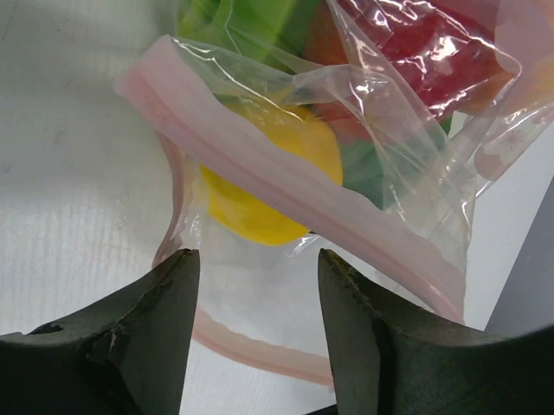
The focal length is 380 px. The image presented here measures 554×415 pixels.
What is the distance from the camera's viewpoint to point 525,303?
1.962ft

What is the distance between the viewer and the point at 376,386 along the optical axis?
0.245 feet

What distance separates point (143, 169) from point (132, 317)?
129 mm

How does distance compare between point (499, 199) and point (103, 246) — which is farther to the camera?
point (499, 199)

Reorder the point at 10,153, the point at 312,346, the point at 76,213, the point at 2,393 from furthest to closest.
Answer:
the point at 312,346 > the point at 76,213 > the point at 10,153 > the point at 2,393

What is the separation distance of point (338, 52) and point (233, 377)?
0.772ft

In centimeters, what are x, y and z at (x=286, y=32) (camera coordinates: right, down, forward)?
(0.4, -8.6, 18.6)

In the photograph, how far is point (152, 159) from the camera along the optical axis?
0.20 meters

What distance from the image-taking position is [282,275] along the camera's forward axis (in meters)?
0.28

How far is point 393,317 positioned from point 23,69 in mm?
168

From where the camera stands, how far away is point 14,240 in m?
0.17

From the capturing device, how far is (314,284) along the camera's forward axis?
1.003ft

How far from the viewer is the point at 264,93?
0.19 meters

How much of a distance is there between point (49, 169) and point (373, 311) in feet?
0.51

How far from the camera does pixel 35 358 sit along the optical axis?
44mm

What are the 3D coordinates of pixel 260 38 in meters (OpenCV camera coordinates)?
(-0.009, -0.082, 0.183)

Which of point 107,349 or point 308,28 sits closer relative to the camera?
point 107,349

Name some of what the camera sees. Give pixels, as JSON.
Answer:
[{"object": "zip-top bag", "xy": [409, 113]}]
